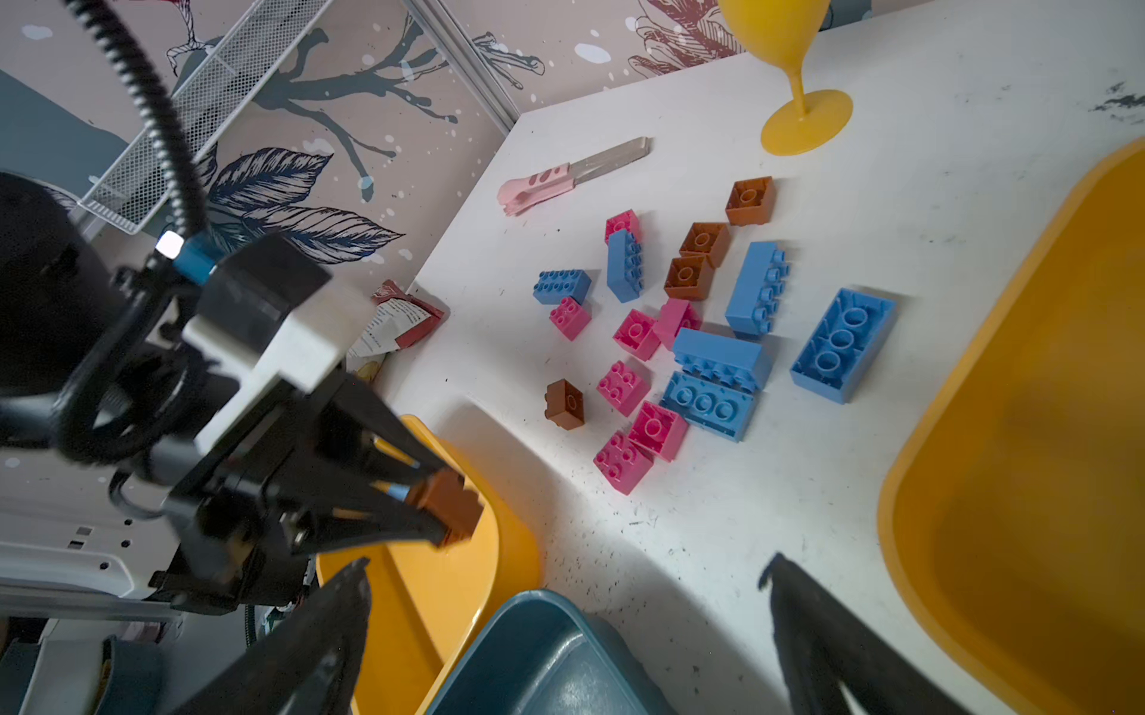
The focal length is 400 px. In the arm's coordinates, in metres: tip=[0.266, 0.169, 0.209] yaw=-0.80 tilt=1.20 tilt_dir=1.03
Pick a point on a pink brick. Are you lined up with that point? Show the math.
Pink brick: at (622, 385)
Spot straight below the gripper: (763, 636)
Error right in the image ≈ -0.060 m
Error up in the image ≈ 0.166 m
Image right, in the arm's axes = (cos(yaw), sin(yaw)) = (cos(-0.80), sin(-0.80)) = (0.697, -0.717)
Image up, in the arm's axes = (-sin(yaw), cos(yaw)) = (0.717, 0.697)
Move = error right × image right + error up × image up = -0.060 × (0.697, -0.717) + 0.166 × (0.717, 0.697) = (0.077, 0.159) m
New position = tip + move = (0.266, 0.169) + (0.077, 0.159) = (0.343, 0.328) m
Distance to move = √(0.077² + 0.159²) = 0.177 m
Lined up (within 0.02 m)? 0.177 ≥ 0.02, so no
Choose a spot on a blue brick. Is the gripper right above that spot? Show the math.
Blue brick: at (836, 356)
Spot straight below the gripper: (763, 636)
Error right in the image ≈ 0.088 m
Error up in the image ≈ 0.131 m
Image right, in the arm's axes = (cos(yaw), sin(yaw)) = (cos(-0.80), sin(-0.80)) = (0.697, -0.717)
Image up, in the arm's axes = (-sin(yaw), cos(yaw)) = (0.717, 0.697)
Move = error right × image right + error up × image up = 0.088 × (0.697, -0.717) + 0.131 × (0.717, 0.697) = (0.155, 0.028) m
New position = tip + move = (0.266, 0.169) + (0.155, 0.028) = (0.421, 0.197) m
Distance to move = √(0.155² + 0.028²) = 0.158 m
Lined up (within 0.02 m)? 0.158 ≥ 0.02, so no
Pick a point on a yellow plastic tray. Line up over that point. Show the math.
Yellow plastic tray: at (1011, 504)
Spot straight below the gripper: (763, 636)
Error right in the image ≈ 0.128 m
Error up in the image ≈ 0.043 m
Image right, in the arm's axes = (cos(yaw), sin(yaw)) = (cos(-0.80), sin(-0.80)) = (0.697, -0.717)
Image up, in the arm's axes = (-sin(yaw), cos(yaw)) = (0.717, 0.697)
Move = error right × image right + error up × image up = 0.128 × (0.697, -0.717) + 0.043 × (0.717, 0.697) = (0.120, -0.062) m
New position = tip + move = (0.266, 0.169) + (0.120, -0.062) = (0.386, 0.107) m
Distance to move = √(0.120² + (-0.062)²) = 0.135 m
Lined up to begin with (within 0.02 m)? 0.135 ≥ 0.02, so no
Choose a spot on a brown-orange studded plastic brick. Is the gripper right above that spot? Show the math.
Brown-orange studded plastic brick: at (753, 192)
Spot straight below the gripper: (763, 636)
Error right in the image ≈ 0.084 m (as if seen from straight overhead; perspective puts the point's pixel left of the landing spot)
Error up in the image ≈ 0.295 m
Image right, in the arm's axes = (cos(yaw), sin(yaw)) = (cos(-0.80), sin(-0.80)) = (0.697, -0.717)
Image up, in the arm's axes = (-sin(yaw), cos(yaw)) = (0.717, 0.697)
Move = error right × image right + error up × image up = 0.084 × (0.697, -0.717) + 0.295 × (0.717, 0.697) = (0.270, 0.145) m
New position = tip + move = (0.266, 0.169) + (0.270, 0.145) = (0.536, 0.314) m
Distance to move = √(0.270² + 0.145²) = 0.306 m
Lined up (within 0.02 m)? 0.306 ≥ 0.02, so no
